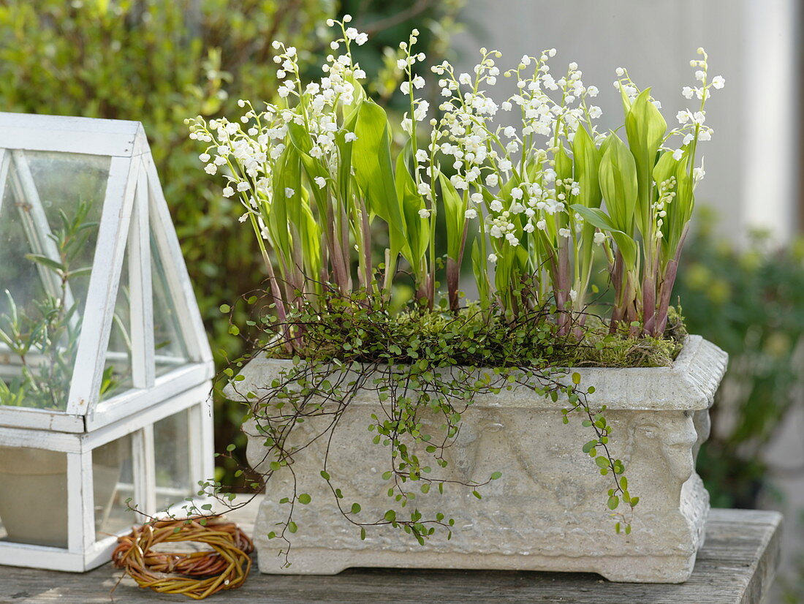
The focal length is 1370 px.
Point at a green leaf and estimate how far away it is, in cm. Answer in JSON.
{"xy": [377, 170], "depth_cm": 110.1}
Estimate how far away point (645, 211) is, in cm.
109.1
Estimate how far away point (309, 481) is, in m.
1.130
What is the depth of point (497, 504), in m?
1.118
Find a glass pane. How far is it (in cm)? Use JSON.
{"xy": [120, 340], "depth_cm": 118.1}
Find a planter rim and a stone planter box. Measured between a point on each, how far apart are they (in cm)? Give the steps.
Planter rim: pixel (609, 384), depth ≈ 106.8 cm
Stone planter box: pixel (529, 481), depth ≈ 110.9 cm
Difference across the image ≈ 10.0 cm
Depth difference = 110.9 − 106.8 = 4.1 cm
Straight-line distance = √(difference across the image² + depth difference²) = √(10.0² + 4.1²) = 10.8 cm
